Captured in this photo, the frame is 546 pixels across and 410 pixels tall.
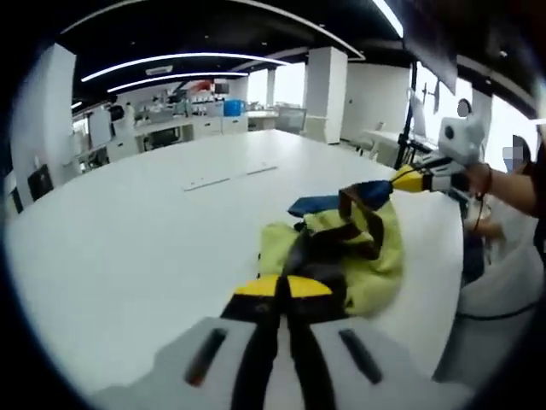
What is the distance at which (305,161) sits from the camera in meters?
0.633

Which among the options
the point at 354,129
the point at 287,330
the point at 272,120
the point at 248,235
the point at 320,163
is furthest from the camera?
the point at 354,129

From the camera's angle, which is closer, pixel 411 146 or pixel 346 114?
pixel 411 146

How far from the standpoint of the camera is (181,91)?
14.479 ft

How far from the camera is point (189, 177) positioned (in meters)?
0.475

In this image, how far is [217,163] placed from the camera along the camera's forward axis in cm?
57.0

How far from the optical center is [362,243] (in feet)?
0.605

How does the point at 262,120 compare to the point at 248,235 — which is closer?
the point at 248,235

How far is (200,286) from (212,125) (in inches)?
93.00

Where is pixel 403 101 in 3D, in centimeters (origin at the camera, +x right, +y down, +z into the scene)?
(322.9, -263.9, 334.5)

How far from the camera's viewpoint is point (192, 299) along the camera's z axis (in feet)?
0.585

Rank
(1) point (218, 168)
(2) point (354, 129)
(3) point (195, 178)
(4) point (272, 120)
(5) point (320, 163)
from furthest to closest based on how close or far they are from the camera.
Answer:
1. (2) point (354, 129)
2. (4) point (272, 120)
3. (5) point (320, 163)
4. (1) point (218, 168)
5. (3) point (195, 178)

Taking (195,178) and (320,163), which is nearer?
(195,178)

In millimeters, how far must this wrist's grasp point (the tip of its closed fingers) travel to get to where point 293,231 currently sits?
124

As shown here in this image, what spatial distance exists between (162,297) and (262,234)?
166 mm

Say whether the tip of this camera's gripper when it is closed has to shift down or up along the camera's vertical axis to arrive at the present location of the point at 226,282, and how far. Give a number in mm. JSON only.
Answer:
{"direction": "down", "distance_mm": 53}

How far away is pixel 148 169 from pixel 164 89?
21.760 feet

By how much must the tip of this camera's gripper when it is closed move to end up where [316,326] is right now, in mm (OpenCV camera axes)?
(17, 1, -64)

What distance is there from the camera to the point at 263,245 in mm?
230

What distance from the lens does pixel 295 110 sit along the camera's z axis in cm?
263.2

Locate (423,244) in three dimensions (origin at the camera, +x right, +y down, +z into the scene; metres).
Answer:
(0.291, 0.087, 0.272)

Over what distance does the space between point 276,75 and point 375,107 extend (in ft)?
12.215

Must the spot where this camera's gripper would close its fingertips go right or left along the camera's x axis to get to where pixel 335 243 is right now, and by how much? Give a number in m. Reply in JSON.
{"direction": "right", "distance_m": 0.065}

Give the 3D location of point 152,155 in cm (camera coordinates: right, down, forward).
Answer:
(-60.2, -21.7, 67.2)

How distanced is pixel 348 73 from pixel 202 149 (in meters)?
5.479

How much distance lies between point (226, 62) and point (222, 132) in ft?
16.756

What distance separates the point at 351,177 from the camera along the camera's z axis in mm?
540
